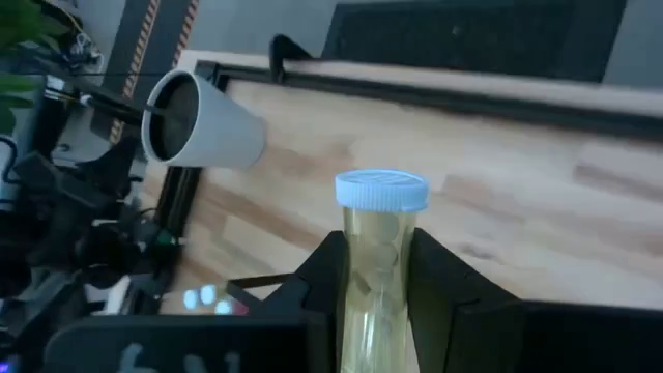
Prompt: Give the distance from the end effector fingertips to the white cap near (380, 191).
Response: approx. 26 millimeters

